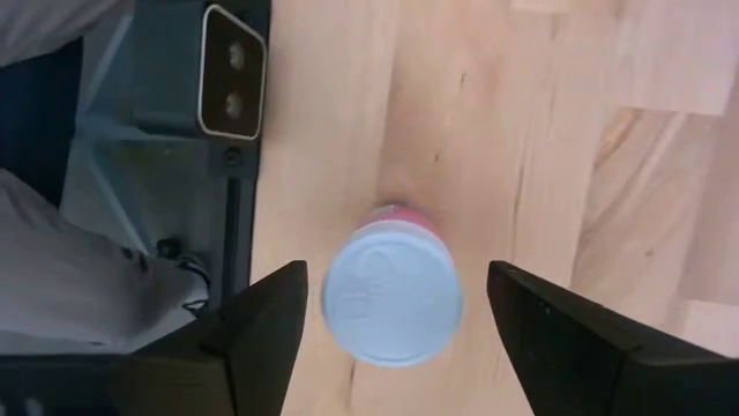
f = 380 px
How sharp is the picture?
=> Somewhat soft and blurry.
Which has more distance from the camera: the pink bottle seen at column 393, row 295 or the point at column 626, row 62?
=> The point at column 626, row 62.
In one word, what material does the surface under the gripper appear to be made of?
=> Wood
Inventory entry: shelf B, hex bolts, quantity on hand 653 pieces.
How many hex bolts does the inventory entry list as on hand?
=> The entry lists 653 pieces on hand.
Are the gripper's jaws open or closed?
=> They are open.
what depth is the point at column 677, row 89 at
=> Approximately 5.9 inches.
